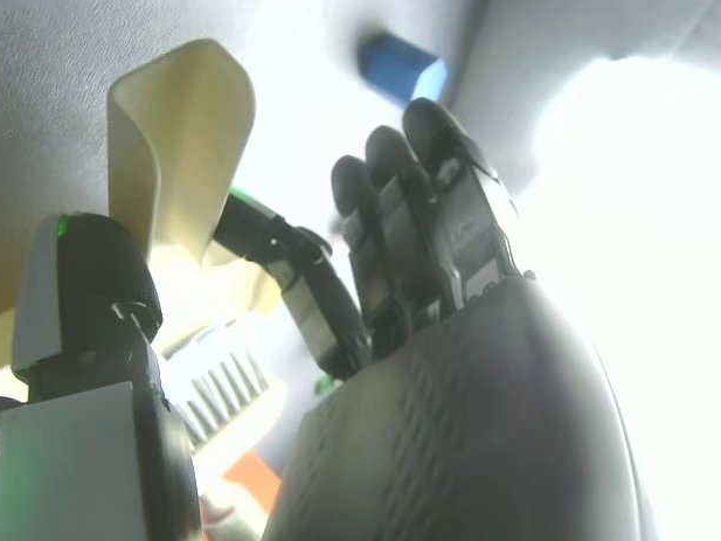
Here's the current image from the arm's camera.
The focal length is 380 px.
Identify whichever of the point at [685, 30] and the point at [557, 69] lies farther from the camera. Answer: point at [557, 69]
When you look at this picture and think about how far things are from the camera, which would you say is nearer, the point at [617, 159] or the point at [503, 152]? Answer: point at [617, 159]
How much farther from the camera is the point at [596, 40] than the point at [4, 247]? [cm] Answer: 10.3
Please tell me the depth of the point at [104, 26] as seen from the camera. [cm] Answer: 11.9
